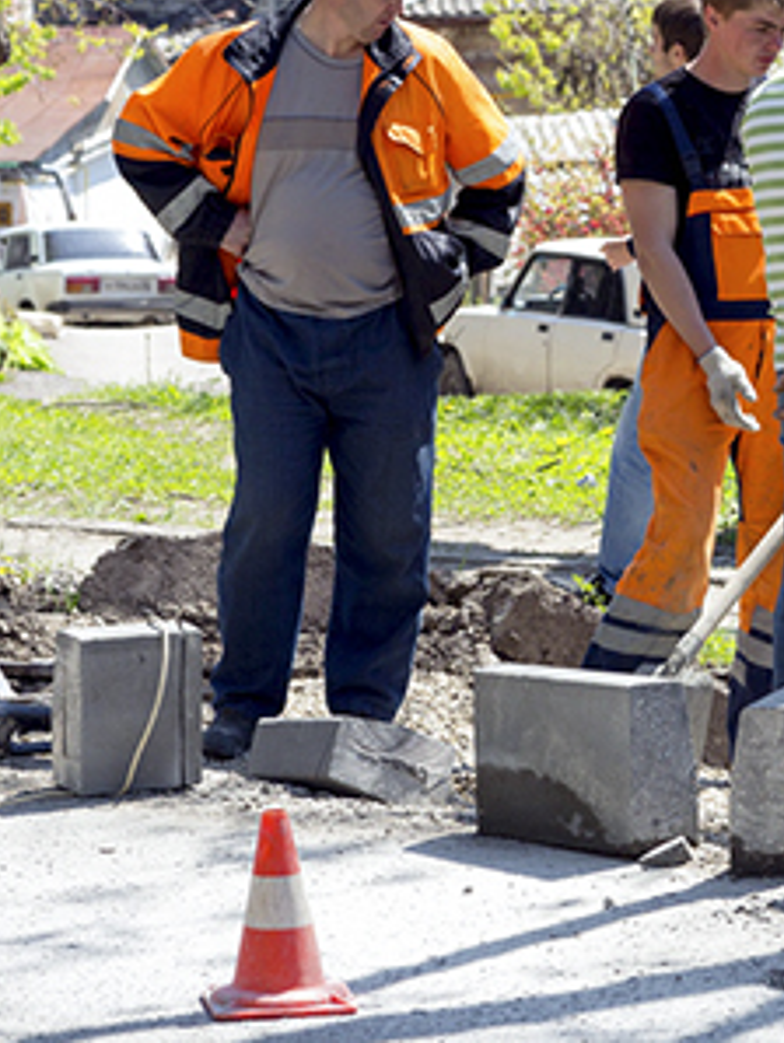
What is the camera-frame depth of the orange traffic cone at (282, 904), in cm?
767.2
